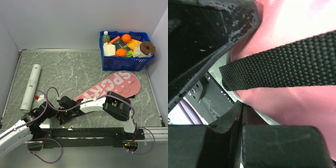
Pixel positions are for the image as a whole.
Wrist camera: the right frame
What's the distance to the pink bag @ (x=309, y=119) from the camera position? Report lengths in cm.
9.4 cm
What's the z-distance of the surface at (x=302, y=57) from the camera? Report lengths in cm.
7.6 cm
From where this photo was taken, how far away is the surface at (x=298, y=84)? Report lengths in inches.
3.2 in
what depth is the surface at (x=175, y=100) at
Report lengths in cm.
6.7 cm
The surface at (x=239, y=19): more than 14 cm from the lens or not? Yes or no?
No
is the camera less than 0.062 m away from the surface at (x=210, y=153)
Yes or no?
Yes
